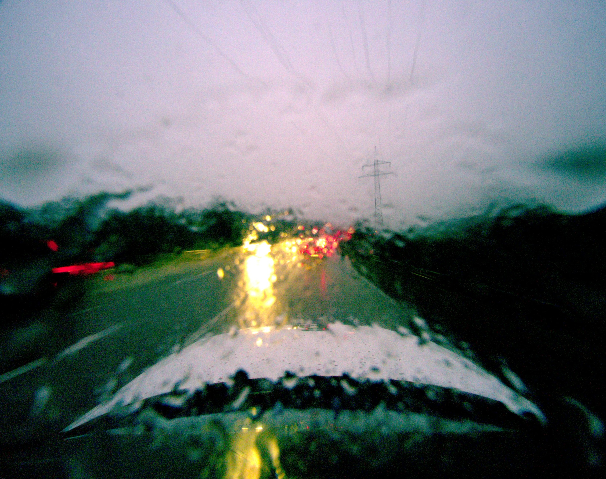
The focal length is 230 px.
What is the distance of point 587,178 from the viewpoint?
7.46 meters

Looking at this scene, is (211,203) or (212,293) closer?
(212,293)

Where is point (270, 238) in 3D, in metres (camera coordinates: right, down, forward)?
(-7.56, 0.06, 46.42)

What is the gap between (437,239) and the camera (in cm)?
1294

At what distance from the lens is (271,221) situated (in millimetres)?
54885

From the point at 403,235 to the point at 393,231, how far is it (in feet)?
11.6

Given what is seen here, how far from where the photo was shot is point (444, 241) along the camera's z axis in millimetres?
12329

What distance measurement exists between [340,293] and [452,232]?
9016 mm

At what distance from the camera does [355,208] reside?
65.5 ft

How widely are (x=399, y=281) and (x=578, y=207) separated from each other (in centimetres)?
533

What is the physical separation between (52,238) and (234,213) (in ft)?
92.0

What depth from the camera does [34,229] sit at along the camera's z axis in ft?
85.4

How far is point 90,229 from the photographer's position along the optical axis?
30.4 meters

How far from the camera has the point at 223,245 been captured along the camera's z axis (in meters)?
24.8

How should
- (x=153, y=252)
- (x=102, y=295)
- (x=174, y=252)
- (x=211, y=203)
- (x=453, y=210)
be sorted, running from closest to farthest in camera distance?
(x=102, y=295) < (x=453, y=210) < (x=153, y=252) < (x=174, y=252) < (x=211, y=203)

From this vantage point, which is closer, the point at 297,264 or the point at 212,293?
the point at 212,293

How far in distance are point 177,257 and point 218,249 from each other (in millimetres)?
6582

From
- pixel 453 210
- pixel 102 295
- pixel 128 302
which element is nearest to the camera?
pixel 128 302

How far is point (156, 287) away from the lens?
7629 millimetres

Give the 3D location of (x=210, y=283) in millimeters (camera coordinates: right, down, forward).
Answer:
(-3276, 1511, 7659)

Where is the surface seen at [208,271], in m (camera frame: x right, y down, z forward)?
(-4.83, 1.60, 11.04)

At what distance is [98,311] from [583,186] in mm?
14484

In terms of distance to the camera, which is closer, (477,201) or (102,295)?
(102,295)
